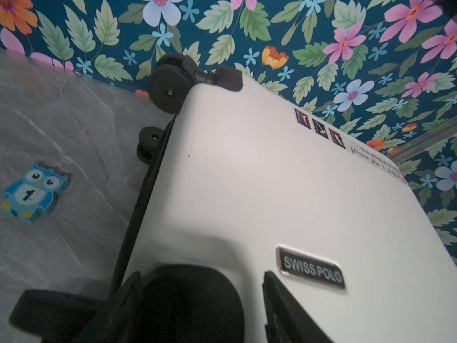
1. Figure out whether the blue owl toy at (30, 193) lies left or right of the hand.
That's left.
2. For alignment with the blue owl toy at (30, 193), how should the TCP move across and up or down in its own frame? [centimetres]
It's 23.3 centimetres to the left and 4.9 centimetres down in the gripper's frame.
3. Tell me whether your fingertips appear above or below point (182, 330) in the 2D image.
The fingertips appear above point (182, 330) in the 2D image.
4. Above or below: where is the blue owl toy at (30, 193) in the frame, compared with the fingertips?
In the frame, the blue owl toy at (30, 193) is above the fingertips.
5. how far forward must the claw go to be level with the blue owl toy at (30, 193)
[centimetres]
16.0 centimetres or so.
